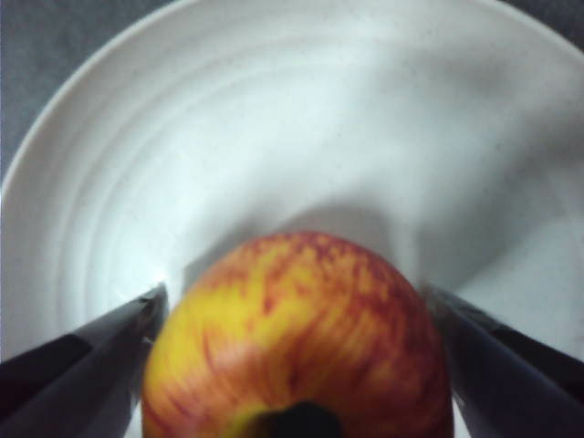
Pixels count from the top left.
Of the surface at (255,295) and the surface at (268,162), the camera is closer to the surface at (255,295).
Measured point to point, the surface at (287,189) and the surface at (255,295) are 5.8 cm apart.
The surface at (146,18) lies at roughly 11.2 cm from the camera.
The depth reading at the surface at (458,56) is 11.9 cm.
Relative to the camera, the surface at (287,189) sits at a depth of 13.1 cm.
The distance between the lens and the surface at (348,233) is 13.2 cm.
